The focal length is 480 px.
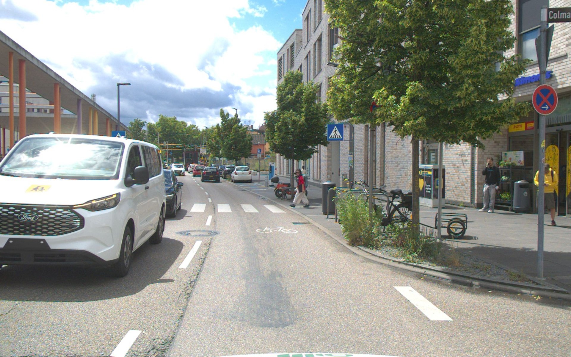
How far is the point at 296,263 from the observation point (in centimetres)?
801

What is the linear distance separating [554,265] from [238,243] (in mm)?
5779

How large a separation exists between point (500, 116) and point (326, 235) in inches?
210

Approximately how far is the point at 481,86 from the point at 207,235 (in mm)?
6622

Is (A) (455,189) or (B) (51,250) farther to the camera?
(A) (455,189)

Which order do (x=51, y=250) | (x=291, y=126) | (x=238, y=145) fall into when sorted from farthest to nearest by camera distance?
(x=238, y=145)
(x=291, y=126)
(x=51, y=250)

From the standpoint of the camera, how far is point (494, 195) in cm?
1618

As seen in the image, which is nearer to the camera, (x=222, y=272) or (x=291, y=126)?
(x=222, y=272)

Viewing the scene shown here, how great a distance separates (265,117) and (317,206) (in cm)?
673

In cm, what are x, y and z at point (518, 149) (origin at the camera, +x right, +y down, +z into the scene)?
(800, -87, 1684)

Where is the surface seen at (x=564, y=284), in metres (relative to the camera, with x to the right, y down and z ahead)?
(3.67, 1.39, 6.41)

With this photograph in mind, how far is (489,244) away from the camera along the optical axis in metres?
9.34

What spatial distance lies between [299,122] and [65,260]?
17.1 m

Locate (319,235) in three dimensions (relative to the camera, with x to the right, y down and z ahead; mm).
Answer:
(702, 1357, 11421)

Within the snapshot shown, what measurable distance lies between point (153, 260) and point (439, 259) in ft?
15.6

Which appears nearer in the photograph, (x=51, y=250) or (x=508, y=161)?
(x=51, y=250)

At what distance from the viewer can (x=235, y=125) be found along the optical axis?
48.6 metres

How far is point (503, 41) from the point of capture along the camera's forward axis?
21.8 feet

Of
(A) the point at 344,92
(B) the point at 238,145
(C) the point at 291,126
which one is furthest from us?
(B) the point at 238,145

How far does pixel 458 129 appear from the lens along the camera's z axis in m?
7.92

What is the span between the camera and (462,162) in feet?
61.7

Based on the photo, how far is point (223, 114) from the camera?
49.7m

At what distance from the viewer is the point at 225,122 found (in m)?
50.0
